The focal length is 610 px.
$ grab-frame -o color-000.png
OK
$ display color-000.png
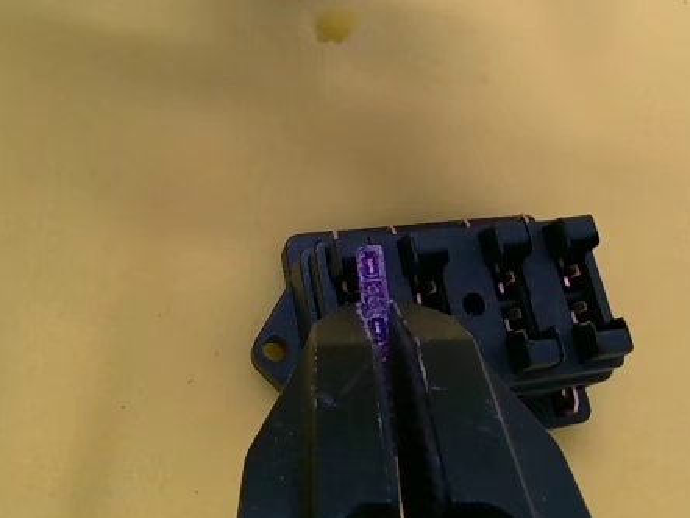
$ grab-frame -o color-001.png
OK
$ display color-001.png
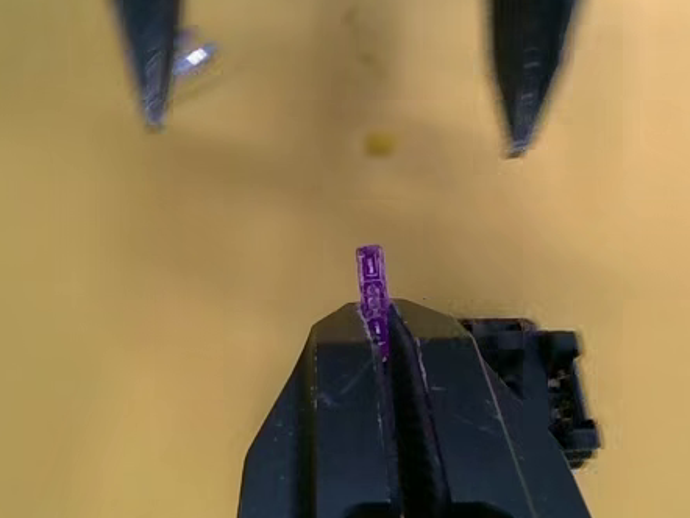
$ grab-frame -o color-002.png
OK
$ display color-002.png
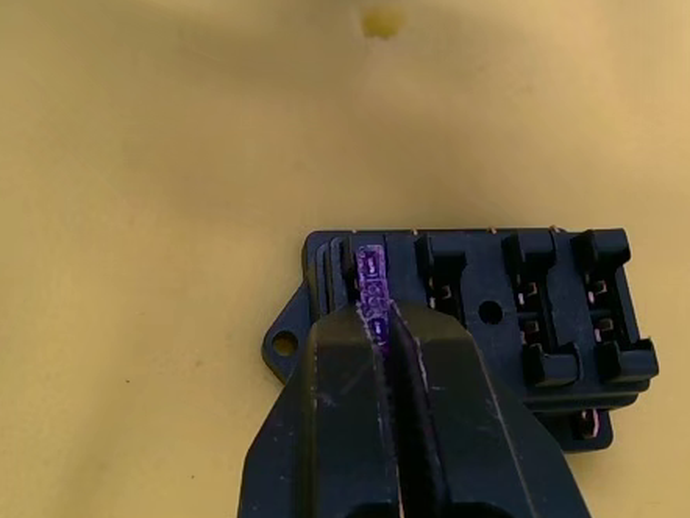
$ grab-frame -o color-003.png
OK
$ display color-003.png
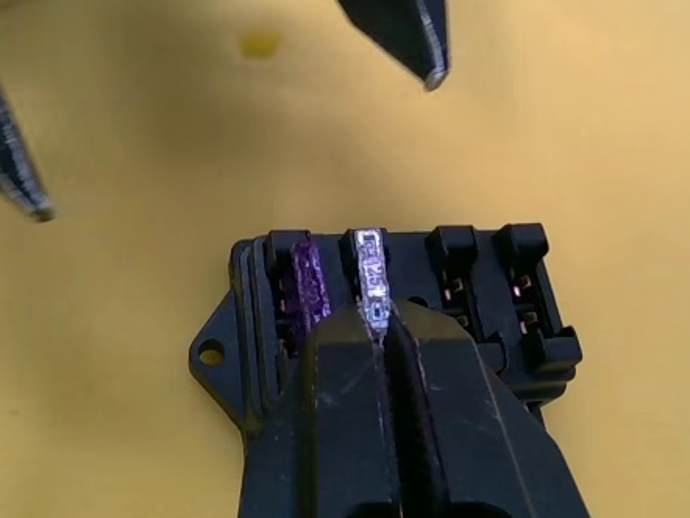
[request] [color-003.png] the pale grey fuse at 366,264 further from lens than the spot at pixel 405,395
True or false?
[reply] true
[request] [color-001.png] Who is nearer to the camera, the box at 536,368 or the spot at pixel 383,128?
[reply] the box at 536,368
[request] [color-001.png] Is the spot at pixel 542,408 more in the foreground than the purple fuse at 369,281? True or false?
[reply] false
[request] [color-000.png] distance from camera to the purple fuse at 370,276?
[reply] 10.6 cm
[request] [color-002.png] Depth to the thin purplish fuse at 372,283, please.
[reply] 11.3 cm
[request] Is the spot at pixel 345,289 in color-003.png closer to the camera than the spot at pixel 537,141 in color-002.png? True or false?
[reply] true
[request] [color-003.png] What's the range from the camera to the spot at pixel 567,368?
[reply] 13.3 cm
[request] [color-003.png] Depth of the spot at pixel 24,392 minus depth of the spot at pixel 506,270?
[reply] -2.5 cm
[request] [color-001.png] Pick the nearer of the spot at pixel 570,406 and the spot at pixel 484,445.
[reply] the spot at pixel 484,445
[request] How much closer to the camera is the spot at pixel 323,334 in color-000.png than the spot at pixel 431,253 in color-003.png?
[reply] 6.1 cm
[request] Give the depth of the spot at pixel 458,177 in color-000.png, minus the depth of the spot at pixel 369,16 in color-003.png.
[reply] 2.9 cm
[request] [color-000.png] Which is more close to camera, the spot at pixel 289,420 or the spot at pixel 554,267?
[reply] the spot at pixel 289,420
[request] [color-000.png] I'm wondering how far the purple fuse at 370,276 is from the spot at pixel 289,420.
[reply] 4.1 cm
